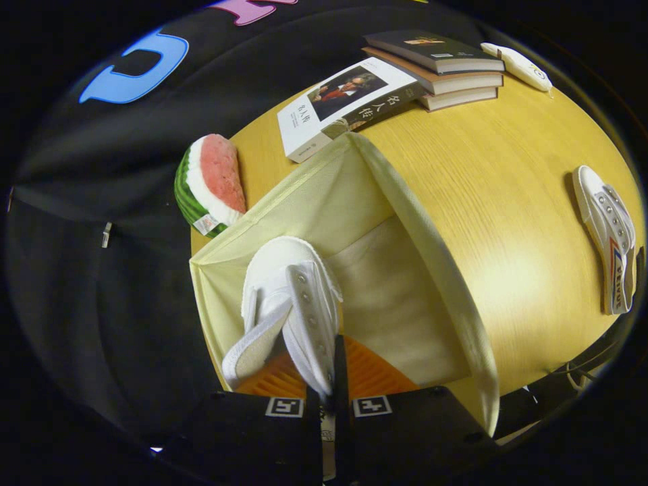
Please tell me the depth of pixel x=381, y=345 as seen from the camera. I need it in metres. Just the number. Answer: 0.259
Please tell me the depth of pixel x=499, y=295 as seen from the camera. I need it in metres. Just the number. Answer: 0.201
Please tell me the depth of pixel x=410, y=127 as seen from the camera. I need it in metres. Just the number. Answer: 0.288
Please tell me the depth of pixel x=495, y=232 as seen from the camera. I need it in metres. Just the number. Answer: 0.214
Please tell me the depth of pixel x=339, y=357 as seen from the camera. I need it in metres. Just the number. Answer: 0.105
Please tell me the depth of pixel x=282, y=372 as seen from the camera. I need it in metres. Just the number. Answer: 0.091
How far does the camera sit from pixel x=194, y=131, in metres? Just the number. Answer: 0.514
